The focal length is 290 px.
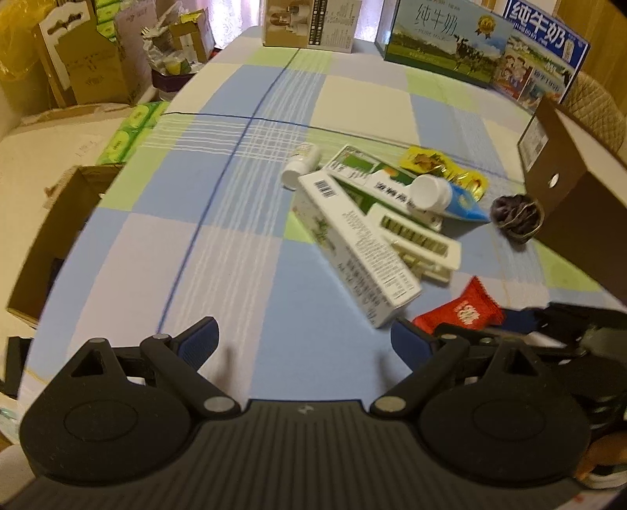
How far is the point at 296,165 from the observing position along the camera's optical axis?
0.842ft

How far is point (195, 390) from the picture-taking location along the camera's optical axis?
6.4cm

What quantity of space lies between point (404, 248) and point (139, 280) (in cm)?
20.7

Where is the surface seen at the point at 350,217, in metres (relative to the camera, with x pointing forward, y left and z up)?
(0.210, -0.032, 0.023)

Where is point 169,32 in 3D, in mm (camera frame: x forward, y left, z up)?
(756, 494, 786)

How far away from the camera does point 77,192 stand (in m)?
0.467

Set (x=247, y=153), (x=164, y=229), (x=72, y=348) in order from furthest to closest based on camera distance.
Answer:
(x=247, y=153)
(x=164, y=229)
(x=72, y=348)

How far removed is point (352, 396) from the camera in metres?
0.177

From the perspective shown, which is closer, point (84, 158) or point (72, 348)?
point (72, 348)

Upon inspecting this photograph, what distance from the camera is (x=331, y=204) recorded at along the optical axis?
21.5 cm

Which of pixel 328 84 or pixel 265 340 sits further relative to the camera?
pixel 328 84

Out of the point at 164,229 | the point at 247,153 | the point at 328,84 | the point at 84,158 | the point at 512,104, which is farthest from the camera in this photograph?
the point at 84,158

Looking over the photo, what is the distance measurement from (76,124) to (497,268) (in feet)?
4.108

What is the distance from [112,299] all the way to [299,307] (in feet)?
0.488

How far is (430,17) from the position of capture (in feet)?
1.328

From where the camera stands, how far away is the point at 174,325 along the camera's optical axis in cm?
18.9

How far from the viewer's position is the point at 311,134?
32.7 cm

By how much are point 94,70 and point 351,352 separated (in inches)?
47.00

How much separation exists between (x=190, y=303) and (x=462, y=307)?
0.666 feet

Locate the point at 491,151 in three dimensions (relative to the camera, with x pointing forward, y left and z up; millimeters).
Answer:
(372, -290, 154)

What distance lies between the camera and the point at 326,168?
0.251m

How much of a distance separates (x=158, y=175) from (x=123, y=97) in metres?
0.909
